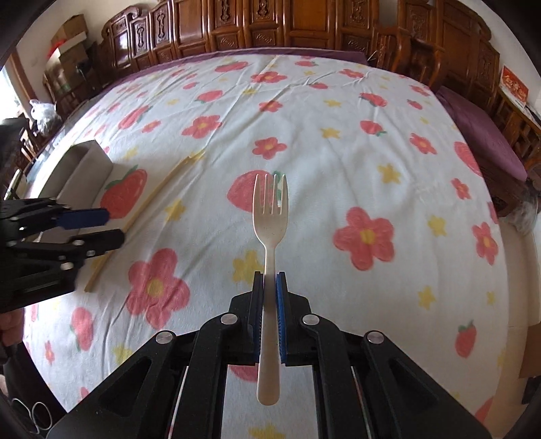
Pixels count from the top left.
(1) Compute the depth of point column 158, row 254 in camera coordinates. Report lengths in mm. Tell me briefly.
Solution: 165 mm.
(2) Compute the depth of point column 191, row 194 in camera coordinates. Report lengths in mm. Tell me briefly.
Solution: 193 mm.
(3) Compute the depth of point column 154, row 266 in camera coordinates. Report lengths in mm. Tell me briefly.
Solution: 160 mm.
